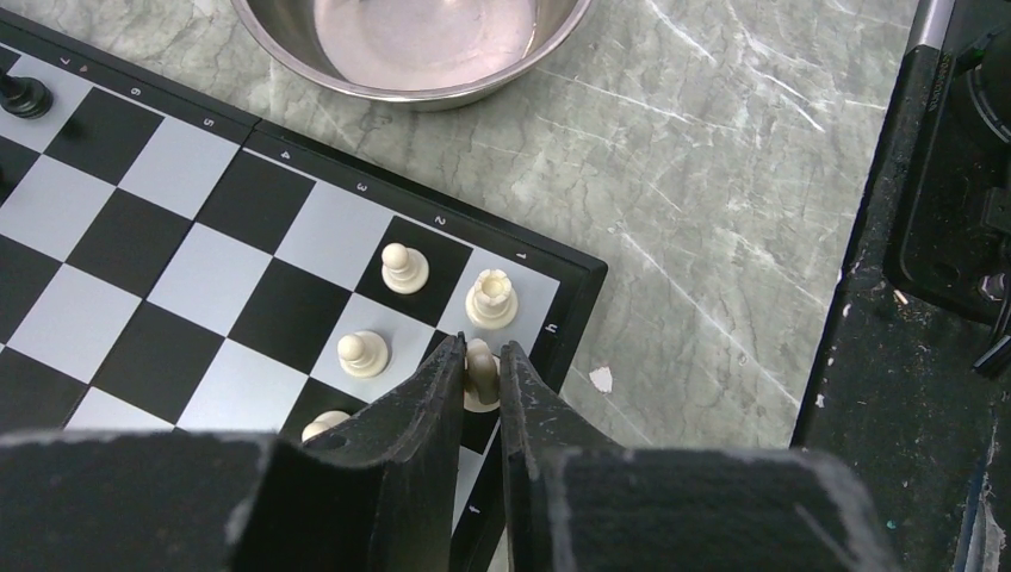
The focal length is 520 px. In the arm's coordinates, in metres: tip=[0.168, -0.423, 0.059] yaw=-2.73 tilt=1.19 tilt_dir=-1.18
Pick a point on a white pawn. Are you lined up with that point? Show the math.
White pawn: pixel (405, 262)
Going straight down, the gripper lands at: (482, 371)
Error right in the picture ≈ -0.026 m
Error up in the picture ≈ 0.031 m
Picture right, in the arm's axes = (cos(yaw), sin(yaw)) = (cos(-2.73), sin(-2.73)) = (-0.916, -0.400)
Picture up, in the arm's axes = (-sin(yaw), cos(yaw)) = (0.400, -0.916)
Move = error right · picture right + error up · picture up = -0.026 · (-0.916, -0.400) + 0.031 · (0.400, -0.916) = (0.036, -0.018) m
Goal = tip + move = (0.168, -0.423) + (0.036, -0.018) = (0.204, -0.441) m
Distance to move = √(0.036² + (-0.018)²) = 0.040 m
Lined up (within 0.02 m)? 0.040 ≥ 0.02, so no
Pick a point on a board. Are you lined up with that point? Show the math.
Board: pixel (198, 229)
Going straight down, the gripper lands at: (482, 371)
Error right in the picture ≈ -0.102 m
Error up in the picture ≈ 0.046 m
Picture right, in the arm's axes = (cos(yaw), sin(yaw)) = (cos(-2.73), sin(-2.73)) = (-0.916, -0.400)
Picture up, in the arm's axes = (-sin(yaw), cos(yaw)) = (0.400, -0.916)
Move = error right · picture right + error up · picture up = -0.102 · (-0.916, -0.400) + 0.046 · (0.400, -0.916) = (0.112, -0.001) m
Goal = tip + move = (0.168, -0.423) + (0.112, -0.001) = (0.280, -0.424) m
Distance to move = √(0.112² + (-0.001)²) = 0.112 m
Lined up (within 0.02 m)? 0.112 ≥ 0.02, so no
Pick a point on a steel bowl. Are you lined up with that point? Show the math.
Steel bowl: pixel (422, 54)
Going straight down, the gripper lands at: (482, 371)
Error right in the picture ≈ -0.029 m
Error up in the picture ≈ 0.135 m
Picture right, in the arm's axes = (cos(yaw), sin(yaw)) = (cos(-2.73), sin(-2.73)) = (-0.916, -0.400)
Picture up, in the arm's axes = (-sin(yaw), cos(yaw)) = (0.400, -0.916)
Move = error right · picture right + error up · picture up = -0.029 · (-0.916, -0.400) + 0.135 · (0.400, -0.916) = (0.081, -0.112) m
Goal = tip + move = (0.168, -0.423) + (0.081, -0.112) = (0.249, -0.535) m
Distance to move = √(0.081² + (-0.112)²) = 0.138 m
Lined up (within 0.02 m)? 0.138 ≥ 0.02, so no
